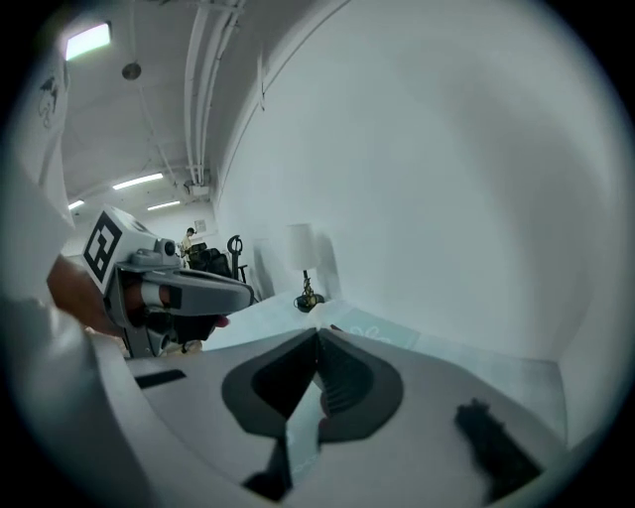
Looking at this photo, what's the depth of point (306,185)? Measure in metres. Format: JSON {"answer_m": 0.668}
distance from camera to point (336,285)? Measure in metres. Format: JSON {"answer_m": 0.679}
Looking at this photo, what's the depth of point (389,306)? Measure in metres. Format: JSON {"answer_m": 0.491}
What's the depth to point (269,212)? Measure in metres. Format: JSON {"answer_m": 1.043}
